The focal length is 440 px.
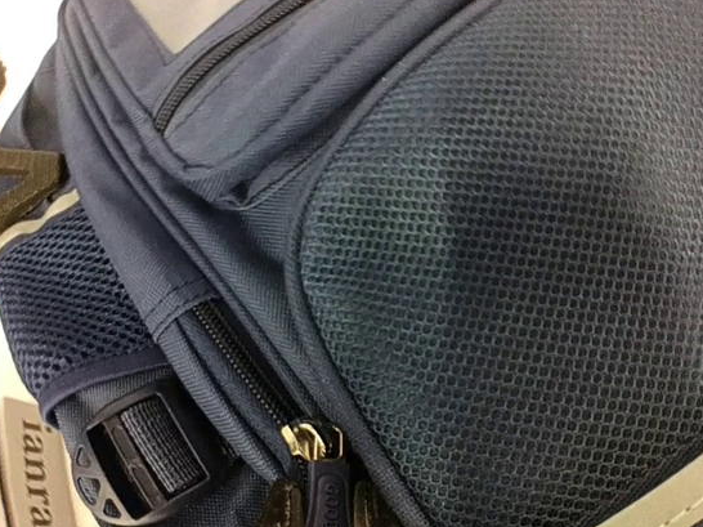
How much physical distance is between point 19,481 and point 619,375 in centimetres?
28.3

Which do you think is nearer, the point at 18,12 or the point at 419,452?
the point at 419,452

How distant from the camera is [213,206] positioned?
12.4 centimetres

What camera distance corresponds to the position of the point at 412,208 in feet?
0.33

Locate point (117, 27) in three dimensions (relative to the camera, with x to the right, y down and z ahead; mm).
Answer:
(-91, -93, 141)

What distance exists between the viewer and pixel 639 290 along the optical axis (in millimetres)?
79

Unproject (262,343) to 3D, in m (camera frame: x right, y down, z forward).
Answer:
(-0.023, 0.021, 0.112)

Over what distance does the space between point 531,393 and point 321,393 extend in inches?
1.88

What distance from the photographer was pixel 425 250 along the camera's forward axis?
9.9 cm

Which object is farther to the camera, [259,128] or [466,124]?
[259,128]

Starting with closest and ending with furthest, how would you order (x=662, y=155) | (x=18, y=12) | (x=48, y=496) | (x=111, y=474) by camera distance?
(x=662, y=155) < (x=111, y=474) < (x=48, y=496) < (x=18, y=12)

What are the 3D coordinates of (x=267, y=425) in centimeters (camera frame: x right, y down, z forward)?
(-2.1, 4.0, 10.4)

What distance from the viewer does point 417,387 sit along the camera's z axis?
9.3 cm

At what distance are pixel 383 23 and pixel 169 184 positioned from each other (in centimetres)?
7.7

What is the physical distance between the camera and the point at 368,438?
9.4 cm

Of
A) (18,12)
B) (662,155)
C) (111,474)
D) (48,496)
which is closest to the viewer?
(662,155)

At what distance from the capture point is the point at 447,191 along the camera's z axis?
0.320 ft

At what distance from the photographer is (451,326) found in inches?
3.66

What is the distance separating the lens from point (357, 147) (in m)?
0.11

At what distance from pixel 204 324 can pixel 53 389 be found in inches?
2.29

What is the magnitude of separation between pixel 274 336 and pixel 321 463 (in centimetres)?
3.4

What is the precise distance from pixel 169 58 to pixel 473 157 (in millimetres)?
111

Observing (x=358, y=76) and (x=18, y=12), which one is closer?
(x=358, y=76)
